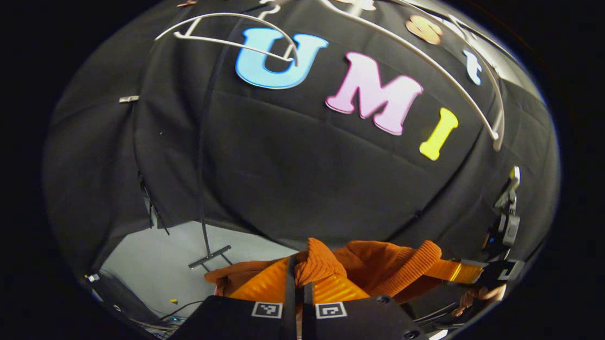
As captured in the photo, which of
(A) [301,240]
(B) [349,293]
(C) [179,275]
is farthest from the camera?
(A) [301,240]

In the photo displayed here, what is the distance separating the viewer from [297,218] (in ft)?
2.582

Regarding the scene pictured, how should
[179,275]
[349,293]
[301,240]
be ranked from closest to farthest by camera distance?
[349,293], [179,275], [301,240]

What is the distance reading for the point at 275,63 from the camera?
0.456 meters

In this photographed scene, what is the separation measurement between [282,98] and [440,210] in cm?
73.2

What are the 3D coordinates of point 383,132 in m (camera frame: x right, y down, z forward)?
(0.292, -0.158, 0.568)

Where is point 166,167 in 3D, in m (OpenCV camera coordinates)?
(-0.636, -0.026, 0.633)

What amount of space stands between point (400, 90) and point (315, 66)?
318 mm

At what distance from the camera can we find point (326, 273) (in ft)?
0.303

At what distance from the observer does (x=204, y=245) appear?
0.694m

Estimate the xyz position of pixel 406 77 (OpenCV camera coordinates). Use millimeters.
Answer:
(386, -393, 471)

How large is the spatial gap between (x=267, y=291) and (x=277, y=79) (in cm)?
58.4

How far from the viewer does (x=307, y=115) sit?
0.568 metres

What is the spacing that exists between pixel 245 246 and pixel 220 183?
410 mm

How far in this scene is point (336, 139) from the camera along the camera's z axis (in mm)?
601

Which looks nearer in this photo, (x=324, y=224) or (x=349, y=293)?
(x=349, y=293)

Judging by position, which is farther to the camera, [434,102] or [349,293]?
[434,102]

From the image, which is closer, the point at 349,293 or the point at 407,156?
the point at 349,293

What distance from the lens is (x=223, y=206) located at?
2.534ft

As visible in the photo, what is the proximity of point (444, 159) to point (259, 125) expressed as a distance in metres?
0.704

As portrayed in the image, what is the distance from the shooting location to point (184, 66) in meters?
0.446

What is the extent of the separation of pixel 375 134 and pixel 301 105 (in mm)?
286

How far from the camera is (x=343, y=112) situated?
55.5cm
